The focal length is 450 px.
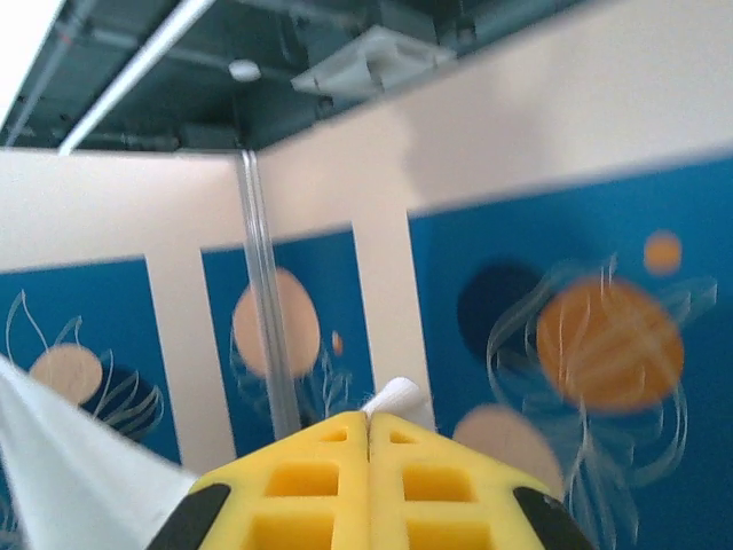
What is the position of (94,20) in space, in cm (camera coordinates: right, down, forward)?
(-162.0, -153.1, 267.6)

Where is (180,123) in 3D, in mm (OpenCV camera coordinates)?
(-1951, -1612, 4749)

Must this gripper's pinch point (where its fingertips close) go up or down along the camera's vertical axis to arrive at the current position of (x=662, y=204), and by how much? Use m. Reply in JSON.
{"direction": "up", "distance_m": 0.109}

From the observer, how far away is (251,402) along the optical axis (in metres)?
0.950

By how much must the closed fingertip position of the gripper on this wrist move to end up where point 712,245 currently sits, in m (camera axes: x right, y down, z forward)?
(0.351, -0.063, 0.356)

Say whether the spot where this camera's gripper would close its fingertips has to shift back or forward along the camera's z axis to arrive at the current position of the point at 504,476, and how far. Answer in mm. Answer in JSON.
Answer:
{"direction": "back", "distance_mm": 27}

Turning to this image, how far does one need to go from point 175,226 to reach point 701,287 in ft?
2.692

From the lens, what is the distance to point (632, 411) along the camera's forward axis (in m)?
0.522

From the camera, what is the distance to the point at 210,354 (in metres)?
0.892

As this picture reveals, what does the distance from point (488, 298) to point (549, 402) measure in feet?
0.518

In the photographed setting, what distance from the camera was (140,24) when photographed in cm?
284.9

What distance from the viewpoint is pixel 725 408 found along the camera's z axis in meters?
0.461

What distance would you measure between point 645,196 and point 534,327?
0.670ft

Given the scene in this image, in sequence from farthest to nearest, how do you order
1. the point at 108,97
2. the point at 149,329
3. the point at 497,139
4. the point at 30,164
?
the point at 108,97, the point at 149,329, the point at 30,164, the point at 497,139

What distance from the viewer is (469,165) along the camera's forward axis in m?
0.627

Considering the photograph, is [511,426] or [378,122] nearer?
[511,426]

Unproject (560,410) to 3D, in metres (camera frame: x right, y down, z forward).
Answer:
(0.255, 0.176, 0.582)

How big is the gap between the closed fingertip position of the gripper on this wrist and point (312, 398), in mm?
889

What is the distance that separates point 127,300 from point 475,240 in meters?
0.602

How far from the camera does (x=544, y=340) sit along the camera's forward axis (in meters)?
0.584

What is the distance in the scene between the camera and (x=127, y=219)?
2.615 ft

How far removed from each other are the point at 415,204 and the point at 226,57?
3.142 m

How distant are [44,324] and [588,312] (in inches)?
31.05

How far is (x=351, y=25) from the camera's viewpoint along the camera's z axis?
112.42 inches

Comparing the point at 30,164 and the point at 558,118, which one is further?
the point at 30,164

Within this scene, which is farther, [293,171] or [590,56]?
[293,171]

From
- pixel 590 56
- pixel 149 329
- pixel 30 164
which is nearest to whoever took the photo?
pixel 590 56
